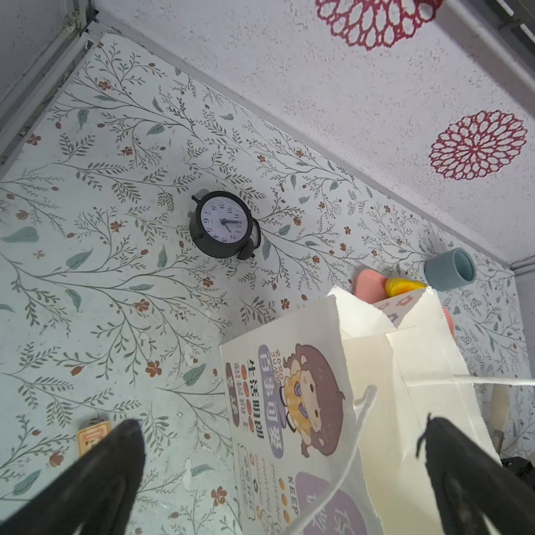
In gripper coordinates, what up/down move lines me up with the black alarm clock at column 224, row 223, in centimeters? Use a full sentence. In the gripper's own frame, the vertical correction needed to align with the black alarm clock at column 224, row 223 is 5.7 centimeters down.
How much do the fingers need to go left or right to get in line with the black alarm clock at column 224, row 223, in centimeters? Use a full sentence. The lateral shift required before the jaws line up with the black alarm clock at column 224, row 223 is 9.0 centimeters to the left.
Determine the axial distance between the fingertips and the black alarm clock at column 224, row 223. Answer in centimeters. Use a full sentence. The forward offset of the black alarm clock at column 224, row 223 from the gripper's fingertips along the gripper's pointing direction is 35.5 centimeters.
